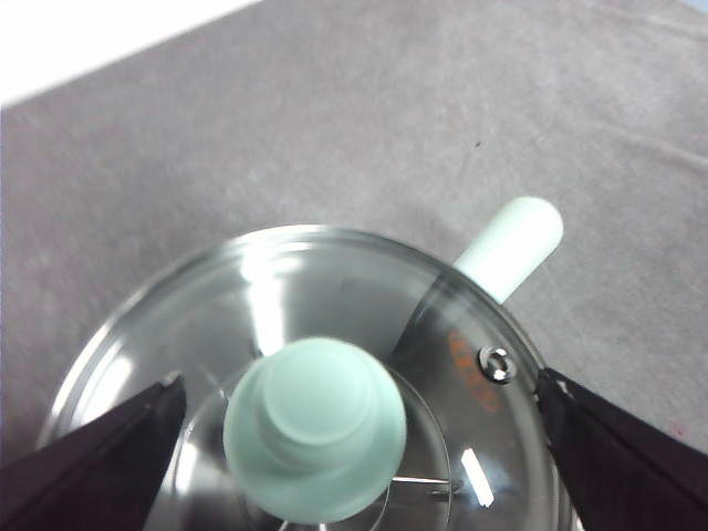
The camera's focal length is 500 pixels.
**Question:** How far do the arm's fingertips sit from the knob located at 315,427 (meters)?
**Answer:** 0.016 m

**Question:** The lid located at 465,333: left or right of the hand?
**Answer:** right

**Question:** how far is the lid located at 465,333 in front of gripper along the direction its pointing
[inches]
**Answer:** 2.2 in

